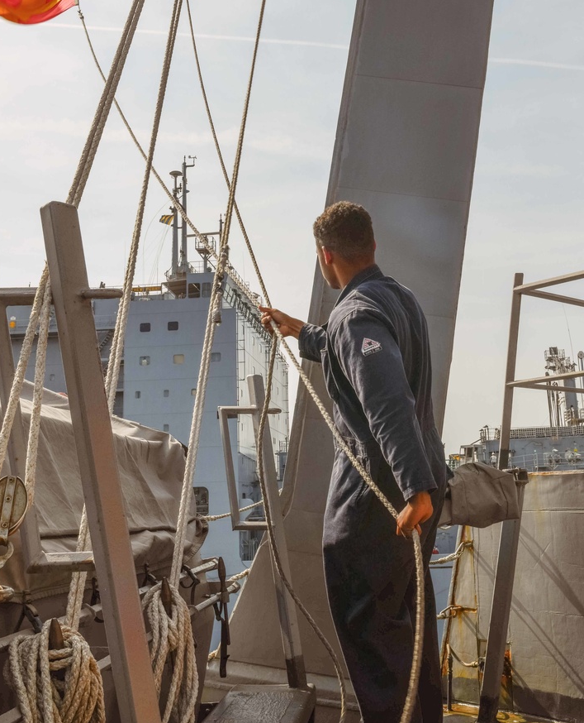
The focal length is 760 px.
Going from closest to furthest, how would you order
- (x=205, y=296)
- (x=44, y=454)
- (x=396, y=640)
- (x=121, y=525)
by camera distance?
(x=121, y=525), (x=396, y=640), (x=44, y=454), (x=205, y=296)

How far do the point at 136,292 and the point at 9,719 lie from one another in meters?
20.4

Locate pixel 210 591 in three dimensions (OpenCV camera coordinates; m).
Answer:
(-0.32, 0.90, 2.99)

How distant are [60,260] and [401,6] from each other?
10.5ft

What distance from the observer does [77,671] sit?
126 cm

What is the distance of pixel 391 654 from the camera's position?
1791 mm

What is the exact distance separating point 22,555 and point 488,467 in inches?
57.9

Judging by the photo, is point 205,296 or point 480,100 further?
point 205,296

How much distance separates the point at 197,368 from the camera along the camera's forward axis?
19.5 metres

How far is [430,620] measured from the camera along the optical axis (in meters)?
2.08

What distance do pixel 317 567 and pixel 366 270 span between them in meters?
1.85

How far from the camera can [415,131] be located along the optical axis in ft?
12.4

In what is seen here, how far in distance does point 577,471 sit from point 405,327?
5.83 ft

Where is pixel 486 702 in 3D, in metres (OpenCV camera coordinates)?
(0.81, 1.41, 3.12)

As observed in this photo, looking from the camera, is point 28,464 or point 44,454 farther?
point 44,454

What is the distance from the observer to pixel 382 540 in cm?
182

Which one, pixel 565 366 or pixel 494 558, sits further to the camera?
pixel 565 366

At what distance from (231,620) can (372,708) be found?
193cm

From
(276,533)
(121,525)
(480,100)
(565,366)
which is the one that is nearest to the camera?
(121,525)

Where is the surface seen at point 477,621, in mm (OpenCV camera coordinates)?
(890, 1242, 3609)

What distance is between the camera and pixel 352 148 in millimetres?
3816

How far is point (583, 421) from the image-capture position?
25999 mm

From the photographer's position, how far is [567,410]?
27311mm
